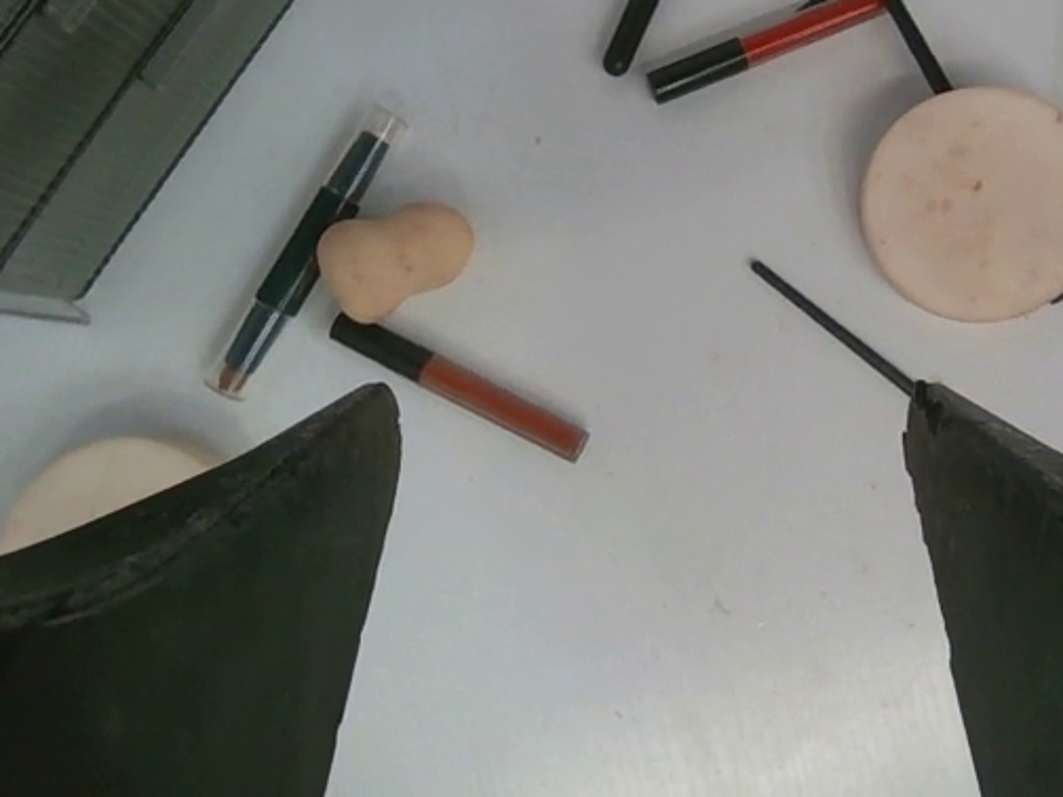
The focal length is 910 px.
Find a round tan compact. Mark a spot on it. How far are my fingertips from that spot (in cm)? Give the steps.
Where the fingertips would meet: pixel (651, 402), depth ≈ 14.9 cm
Round tan compact: pixel (981, 190), depth ≈ 33.5 cm
Ahead = object depth - fingertip depth = 33.5 - 14.9 = 18.6 cm
Right of the fingertips ≈ 12.0 cm
Down from the fingertips ≈ -5.6 cm
Straight-line distance = √(ahead² + right² + down²) = √(18.6² + 12.0² + (-5.6)²) = 22.8 cm
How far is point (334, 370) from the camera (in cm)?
34.5
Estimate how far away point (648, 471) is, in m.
0.343
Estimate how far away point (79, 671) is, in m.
0.067
